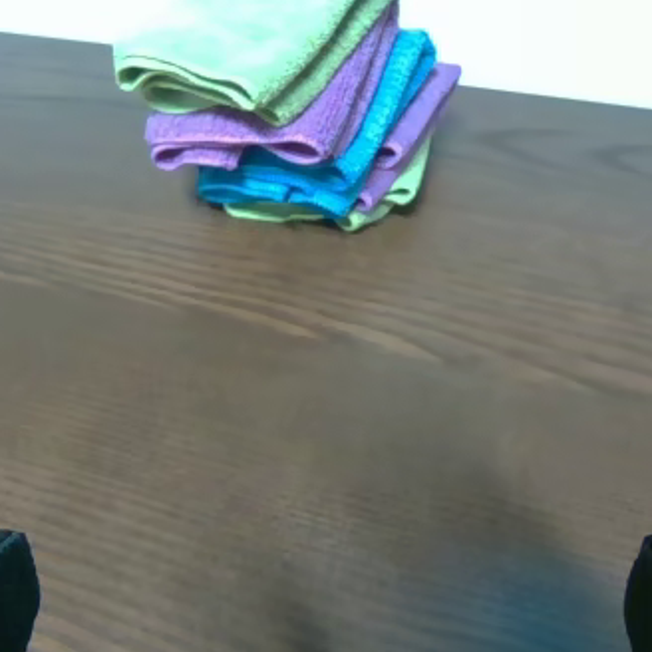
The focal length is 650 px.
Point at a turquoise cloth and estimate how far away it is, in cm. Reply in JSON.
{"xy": [319, 187], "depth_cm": 36.9}
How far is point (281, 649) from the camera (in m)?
0.222
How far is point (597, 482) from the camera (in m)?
0.273
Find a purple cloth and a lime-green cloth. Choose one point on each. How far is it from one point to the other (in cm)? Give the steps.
Purple cloth: pixel (205, 138), depth ≈ 34.8 cm
Lime-green cloth: pixel (249, 46), depth ≈ 32.1 cm
Offset in the image plane ≈ 4.6 cm
Depth offset = 34.8 - 32.1 = 2.7 cm
Total distance = √(offset in the image plane² + depth offset²) = √(4.6² + 2.7²) = 5.3 cm
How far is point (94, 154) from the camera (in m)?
0.470
